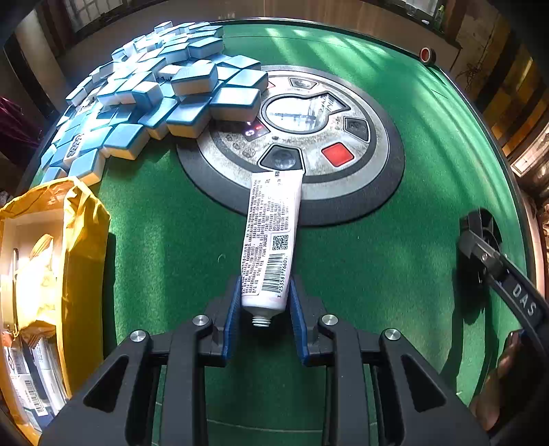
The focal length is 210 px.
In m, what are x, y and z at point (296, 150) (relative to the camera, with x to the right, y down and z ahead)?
(0.026, -0.060, 0.160)

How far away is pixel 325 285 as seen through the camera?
0.124 meters

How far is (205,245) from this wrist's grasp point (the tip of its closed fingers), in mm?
44

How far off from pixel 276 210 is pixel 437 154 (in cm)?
20.7

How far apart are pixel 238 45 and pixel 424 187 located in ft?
1.147

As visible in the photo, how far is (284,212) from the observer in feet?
0.411

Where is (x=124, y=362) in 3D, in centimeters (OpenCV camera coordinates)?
(-5.1, 5.0, 5.2)

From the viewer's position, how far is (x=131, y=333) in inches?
2.53

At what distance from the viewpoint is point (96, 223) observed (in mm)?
111

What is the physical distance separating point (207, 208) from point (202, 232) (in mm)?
17

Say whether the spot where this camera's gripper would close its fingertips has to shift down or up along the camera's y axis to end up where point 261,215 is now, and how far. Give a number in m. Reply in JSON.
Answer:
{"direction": "up", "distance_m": 0.041}

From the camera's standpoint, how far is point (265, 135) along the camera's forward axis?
0.167 meters

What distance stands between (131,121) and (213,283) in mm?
177

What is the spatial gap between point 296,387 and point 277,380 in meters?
0.013

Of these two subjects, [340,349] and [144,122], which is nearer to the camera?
[340,349]

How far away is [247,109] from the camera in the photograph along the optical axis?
0.160 meters

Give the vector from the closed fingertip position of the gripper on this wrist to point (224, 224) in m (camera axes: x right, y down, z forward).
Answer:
(-0.026, -0.035, 0.009)

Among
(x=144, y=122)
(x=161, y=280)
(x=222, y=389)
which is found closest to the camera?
(x=222, y=389)

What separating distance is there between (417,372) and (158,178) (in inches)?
7.86

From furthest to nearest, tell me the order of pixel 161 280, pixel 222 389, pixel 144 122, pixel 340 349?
pixel 144 122 → pixel 161 280 → pixel 222 389 → pixel 340 349

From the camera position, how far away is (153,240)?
13.5 cm

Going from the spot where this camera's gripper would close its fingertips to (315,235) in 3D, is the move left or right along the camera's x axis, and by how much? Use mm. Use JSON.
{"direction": "right", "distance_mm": 34}

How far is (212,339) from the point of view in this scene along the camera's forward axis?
72mm

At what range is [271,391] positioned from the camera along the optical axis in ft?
0.324

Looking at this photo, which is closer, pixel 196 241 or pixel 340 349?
pixel 340 349

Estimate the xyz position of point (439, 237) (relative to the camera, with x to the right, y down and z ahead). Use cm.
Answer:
(14.9, 1.0, 13.3)
